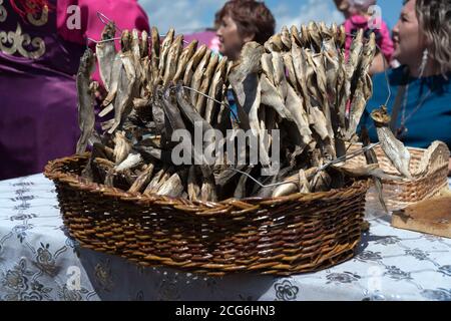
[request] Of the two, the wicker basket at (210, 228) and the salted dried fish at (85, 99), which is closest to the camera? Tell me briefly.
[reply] It's the wicker basket.
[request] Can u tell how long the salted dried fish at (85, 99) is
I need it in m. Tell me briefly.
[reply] Best guess, 0.17 metres.
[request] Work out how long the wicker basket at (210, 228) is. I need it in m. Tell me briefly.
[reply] Probably 0.43 metres.
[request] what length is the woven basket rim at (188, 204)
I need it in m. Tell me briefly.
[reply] It's 0.46 metres long.
